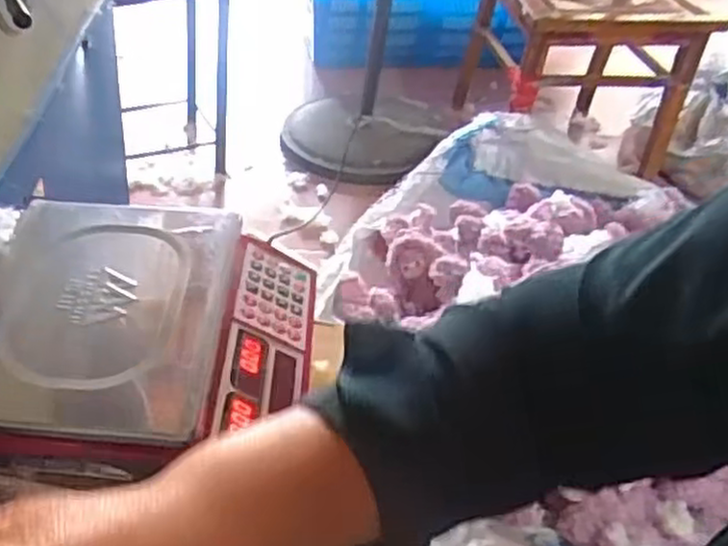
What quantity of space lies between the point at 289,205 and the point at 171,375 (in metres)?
1.192

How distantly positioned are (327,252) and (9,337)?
104.7 centimetres

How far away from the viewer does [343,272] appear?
4.400 ft

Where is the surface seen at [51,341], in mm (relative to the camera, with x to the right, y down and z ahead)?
(-266, 58, 599)

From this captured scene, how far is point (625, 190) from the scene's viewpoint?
1763mm

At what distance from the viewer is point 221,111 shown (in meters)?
1.781

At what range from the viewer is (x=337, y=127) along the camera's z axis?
6.390 feet

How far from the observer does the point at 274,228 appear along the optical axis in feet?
5.546

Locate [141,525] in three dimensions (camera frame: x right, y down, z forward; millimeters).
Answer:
(-79, 88, 253)

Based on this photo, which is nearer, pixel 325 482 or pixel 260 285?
pixel 325 482

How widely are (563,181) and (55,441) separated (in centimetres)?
145.0

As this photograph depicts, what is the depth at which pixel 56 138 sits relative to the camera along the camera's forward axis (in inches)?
61.28

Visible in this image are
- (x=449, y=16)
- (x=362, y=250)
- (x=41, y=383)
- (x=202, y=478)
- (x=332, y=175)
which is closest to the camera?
(x=202, y=478)

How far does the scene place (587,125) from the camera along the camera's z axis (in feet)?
7.261

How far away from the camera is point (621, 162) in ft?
7.074

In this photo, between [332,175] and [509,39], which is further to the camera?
[509,39]

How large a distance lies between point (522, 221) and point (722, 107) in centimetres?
78.2

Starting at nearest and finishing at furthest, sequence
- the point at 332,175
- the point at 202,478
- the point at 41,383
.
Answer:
1. the point at 202,478
2. the point at 41,383
3. the point at 332,175

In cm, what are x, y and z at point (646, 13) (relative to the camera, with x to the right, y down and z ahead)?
(59.8, -56.9, 177.8)

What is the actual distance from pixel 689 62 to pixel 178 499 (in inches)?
70.81

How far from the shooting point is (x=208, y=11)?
1.567 m

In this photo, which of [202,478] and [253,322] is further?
[253,322]

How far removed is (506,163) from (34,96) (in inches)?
48.31
